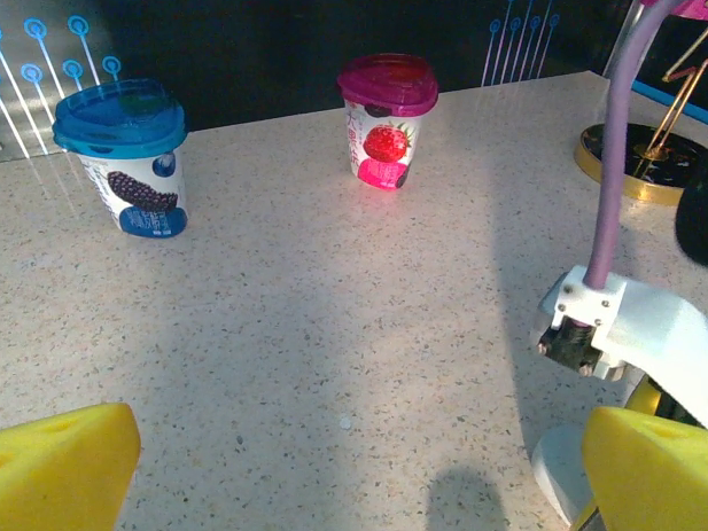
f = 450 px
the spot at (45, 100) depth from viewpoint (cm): 46.3
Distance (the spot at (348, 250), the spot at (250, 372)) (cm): 14.3
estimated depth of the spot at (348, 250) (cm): 39.5
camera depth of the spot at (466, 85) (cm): 67.7
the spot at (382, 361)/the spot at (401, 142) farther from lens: spot at (401, 142)
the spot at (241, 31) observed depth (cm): 50.2
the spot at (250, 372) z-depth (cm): 30.0
